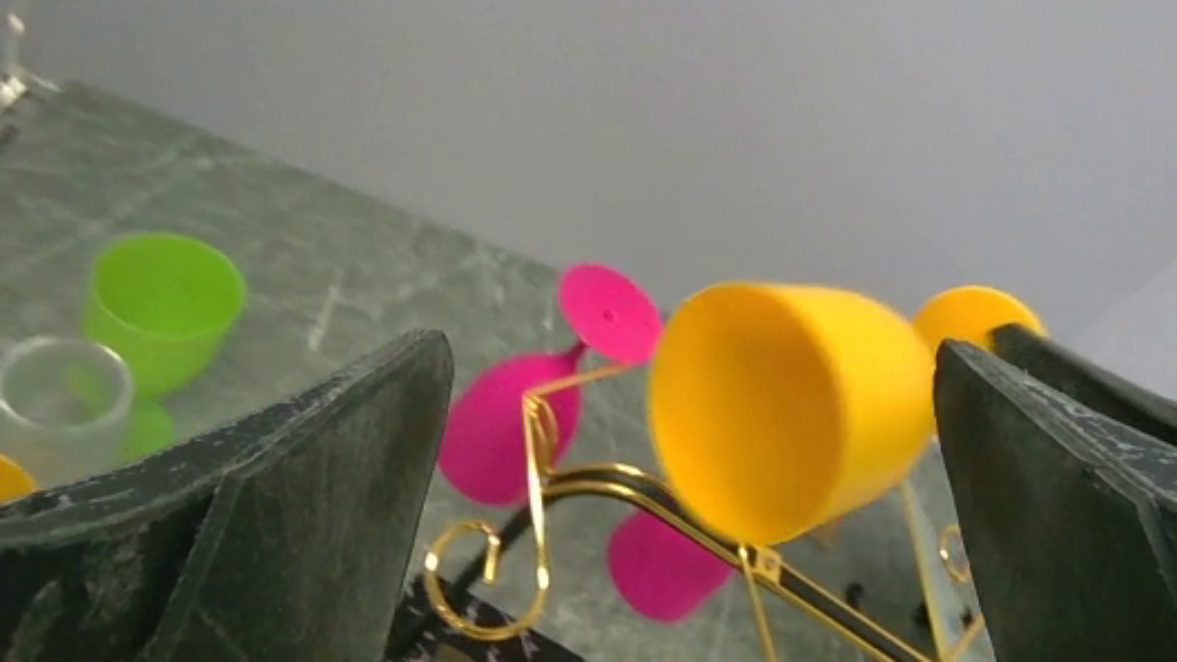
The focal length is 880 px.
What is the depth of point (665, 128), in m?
0.901
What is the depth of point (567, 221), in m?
0.973
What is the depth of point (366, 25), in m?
0.795
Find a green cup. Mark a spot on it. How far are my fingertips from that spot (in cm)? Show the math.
Where the fingertips would meet: pixel (705, 354), depth ≈ 14.9 cm
Green cup: pixel (168, 295), depth ≈ 56.2 cm
Forward = object depth - fingertip depth = 56.2 - 14.9 = 41.3 cm
Right of the fingertips ≈ -34.5 cm
Down from the fingertips ≈ 1.4 cm
Straight-line distance = sqrt(forward^2 + right^2 + down^2) = sqrt(41.3^2 + (-34.5)^2 + 1.4^2) = 53.8 cm
